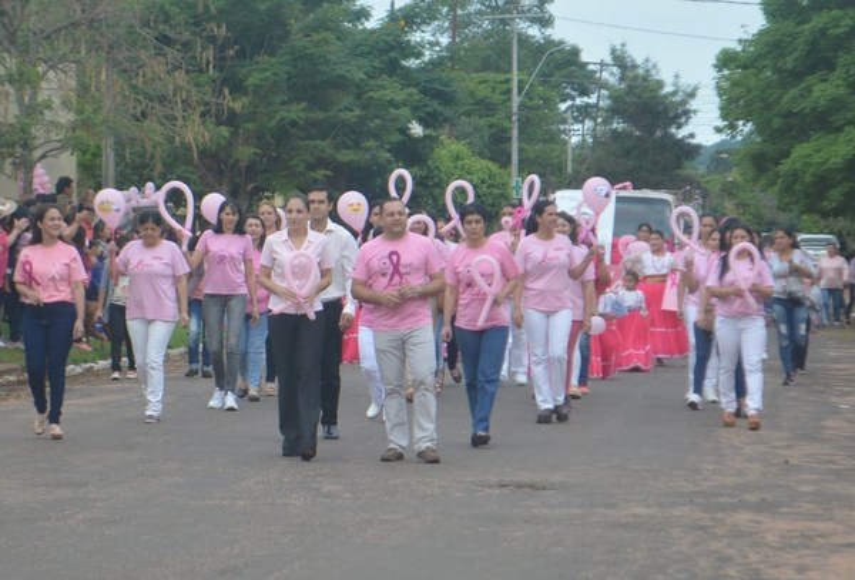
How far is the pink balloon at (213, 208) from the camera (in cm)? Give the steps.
Opposite edges: (219, 193), (207, 222)
Actual span ≈ 34.7 cm
Span in pixels = √((219 − 207)² + (222 − 193)²) = 31 px
Focal length ≈ 1630 px
Depth = focal length × actual span ÷ span in pixels = 1630 × 34.7 ÷ 31 = 1824.5 cm
